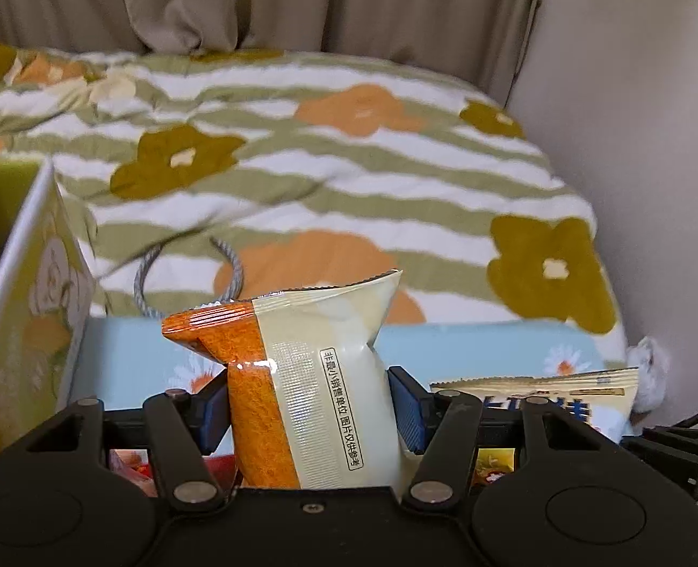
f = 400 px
(1) From the camera, how far is point (609, 146)? A rough figure will do.
Solution: Around 0.81 m.
(2) From the camera, how far is point (542, 126)? A rough figure will do.
Solution: Around 1.07 m.
(3) From the camera, how far is point (105, 20)? A rough figure will do.
Solution: Around 0.89 m.
(4) From the camera, how far is point (175, 234)? A rough figure will do.
Solution: Around 0.54 m.
